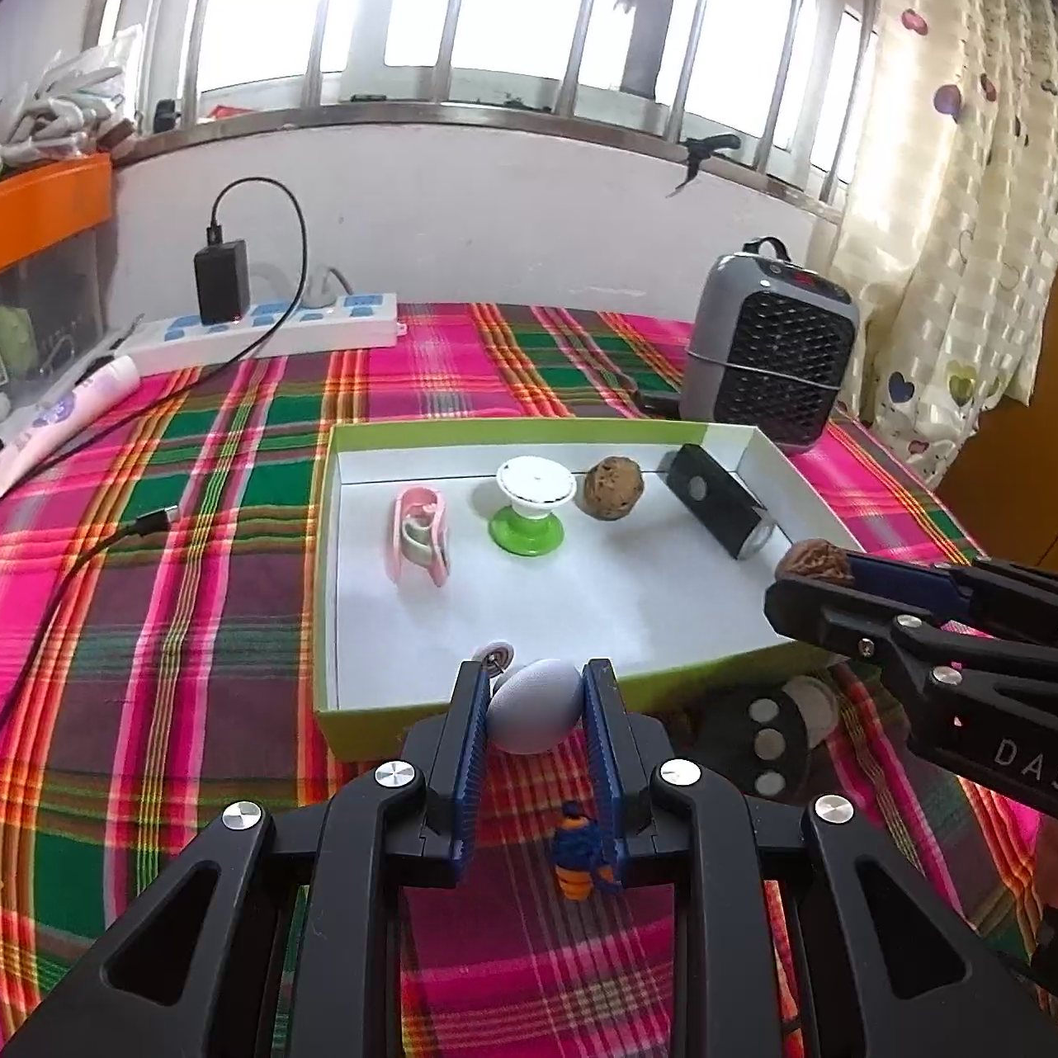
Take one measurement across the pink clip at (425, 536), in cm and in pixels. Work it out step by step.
Physical size ≈ 2.3 cm
Opposite edges: (391, 533), (446, 538)
Size in the image = sqrt((446 - 391)^2 + (538 - 533)^2) = 55 px
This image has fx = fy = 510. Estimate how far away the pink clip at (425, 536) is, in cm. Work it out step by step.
Depth = focal length * physical size / size in the image = 510 * 2.3 / 55 = 21.3 cm
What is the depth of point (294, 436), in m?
0.270
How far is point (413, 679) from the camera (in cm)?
17.2
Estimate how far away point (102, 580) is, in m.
0.175
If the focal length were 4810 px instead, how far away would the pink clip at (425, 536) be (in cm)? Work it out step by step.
Depth = focal length * physical size / size in the image = 4810 * 2.3 / 55 = 201.1 cm
